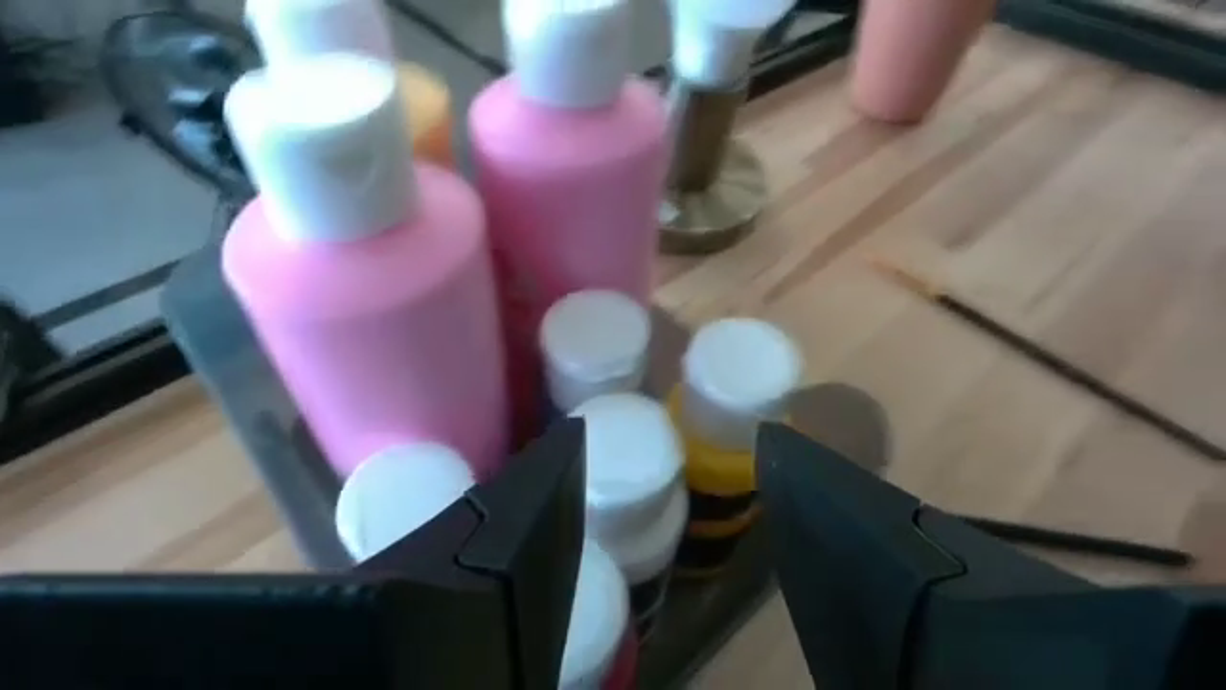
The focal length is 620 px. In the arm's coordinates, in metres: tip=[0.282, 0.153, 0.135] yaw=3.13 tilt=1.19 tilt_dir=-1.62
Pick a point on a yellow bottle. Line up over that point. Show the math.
Yellow bottle: at (742, 365)
Spot straight below the gripper: (656, 539)
Error right in the image ≈ 0.021 m
Error up in the image ≈ 0.037 m
Image right, in the arm's axes = (cos(yaw), sin(yaw)) = (cos(3.13), sin(3.13)) = (-1.000, 0.012)
Image up, in the arm's axes = (-sin(yaw), cos(yaw)) = (-0.012, -1.000)
Move = error right · image right + error up · image up = 0.021 · (-1.000, 0.012) + 0.037 · (-0.012, -1.000) = (-0.021, -0.037) m
New position = tip + move = (0.282, 0.153) + (-0.021, -0.037) = (0.261, 0.116) m
Length of the move = √((-0.021)² + (-0.037)²) = 0.043 m
Lined up before moving (within 0.02 m)? 0.043 ≥ 0.02, so no
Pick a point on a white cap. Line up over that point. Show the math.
White cap: at (313, 112)
Spot straight below the gripper: (656, 539)
Error right in the image ≈ -0.061 m
Error up in the image ≈ 0.028 m
Image right, in the arm's axes = (cos(yaw), sin(yaw)) = (cos(3.13), sin(3.13)) = (-1.000, 0.012)
Image up, in the arm's axes = (-sin(yaw), cos(yaw)) = (-0.012, -1.000)
Move = error right · image right + error up · image up = -0.061 · (-1.000, 0.012) + 0.028 · (-0.012, -1.000) = (0.061, -0.029) m
New position = tip + move = (0.282, 0.153) + (0.061, -0.029) = (0.343, 0.124) m
Length of the move = √(0.061² + (-0.029)²) = 0.068 m
Lined up before moving (within 0.02 m)? 0.068 ≥ 0.02, so no
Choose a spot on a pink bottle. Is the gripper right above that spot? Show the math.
Pink bottle: at (355, 252)
Spot straight below the gripper: (656, 539)
Error right in the image ≈ -0.057 m
Error up in the image ≈ 0.024 m
Image right, in the arm's axes = (cos(yaw), sin(yaw)) = (cos(3.13), sin(3.13)) = (-1.000, 0.012)
Image up, in the arm's axes = (-sin(yaw), cos(yaw)) = (-0.012, -1.000)
Move = error right · image right + error up · image up = -0.057 · (-1.000, 0.012) + 0.024 · (-0.012, -1.000) = (0.057, -0.025) m
New position = tip + move = (0.282, 0.153) + (0.057, -0.025) = (0.339, 0.128) m
Length of the move = √(0.057² + (-0.025)²) = 0.062 m
Lined up (within 0.02 m)? 0.062 ≥ 0.02, so no
